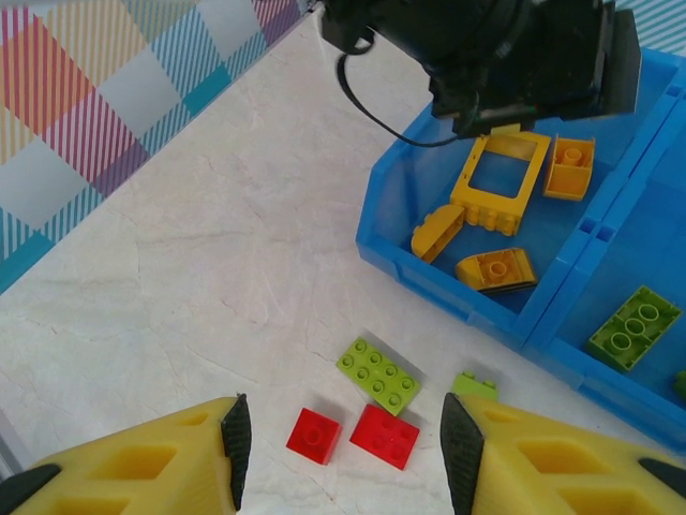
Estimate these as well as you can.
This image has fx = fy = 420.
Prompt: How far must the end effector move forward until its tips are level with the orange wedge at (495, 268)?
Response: around 24.8 centimetres

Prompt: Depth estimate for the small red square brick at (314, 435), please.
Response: around 32.0 centimetres

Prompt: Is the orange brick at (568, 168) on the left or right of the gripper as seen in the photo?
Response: right

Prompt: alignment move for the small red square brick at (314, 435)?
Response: 2.0 centimetres left, then 18.9 centimetres down

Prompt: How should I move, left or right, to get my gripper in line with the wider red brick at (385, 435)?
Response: right

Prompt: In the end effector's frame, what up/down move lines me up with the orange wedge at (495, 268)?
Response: 9.2 centimetres down

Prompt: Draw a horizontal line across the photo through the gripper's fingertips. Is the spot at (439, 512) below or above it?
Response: below

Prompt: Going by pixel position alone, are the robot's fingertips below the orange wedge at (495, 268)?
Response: yes

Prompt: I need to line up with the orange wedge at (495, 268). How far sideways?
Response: 13.1 centimetres right

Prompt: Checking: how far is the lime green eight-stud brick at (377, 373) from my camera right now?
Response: around 33.5 centimetres

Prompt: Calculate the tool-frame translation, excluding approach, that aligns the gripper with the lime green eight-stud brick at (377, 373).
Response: 2.9 centimetres right, then 15.8 centimetres down

